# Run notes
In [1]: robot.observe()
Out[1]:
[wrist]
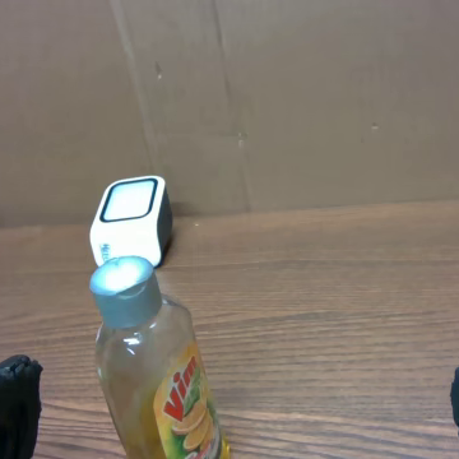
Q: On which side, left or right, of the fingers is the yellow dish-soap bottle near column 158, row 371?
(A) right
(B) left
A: B
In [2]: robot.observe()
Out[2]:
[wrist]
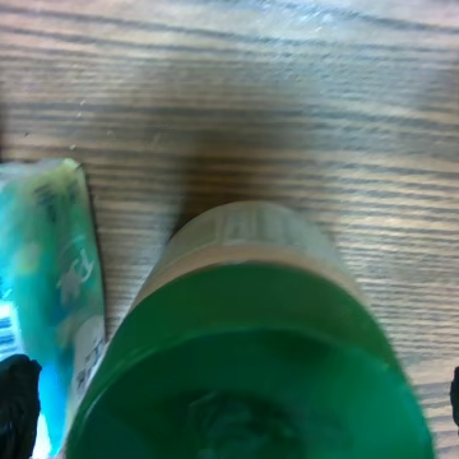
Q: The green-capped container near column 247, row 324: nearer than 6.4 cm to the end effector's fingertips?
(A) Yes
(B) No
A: A
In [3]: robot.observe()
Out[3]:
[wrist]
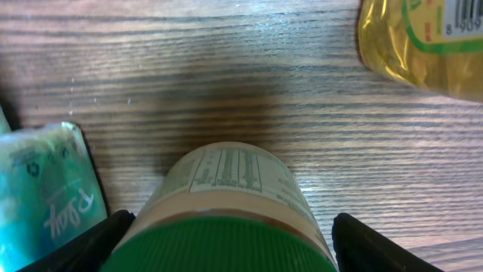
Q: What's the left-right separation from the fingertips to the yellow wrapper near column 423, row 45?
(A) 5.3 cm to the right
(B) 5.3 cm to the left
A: A
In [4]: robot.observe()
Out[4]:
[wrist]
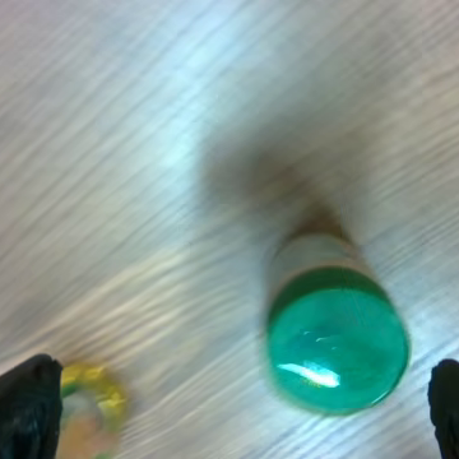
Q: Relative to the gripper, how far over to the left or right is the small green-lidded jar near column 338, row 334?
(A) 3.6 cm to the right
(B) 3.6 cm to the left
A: A
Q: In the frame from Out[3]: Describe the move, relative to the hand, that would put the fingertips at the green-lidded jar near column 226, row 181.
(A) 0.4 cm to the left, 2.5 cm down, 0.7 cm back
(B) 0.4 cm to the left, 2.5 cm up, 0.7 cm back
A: B
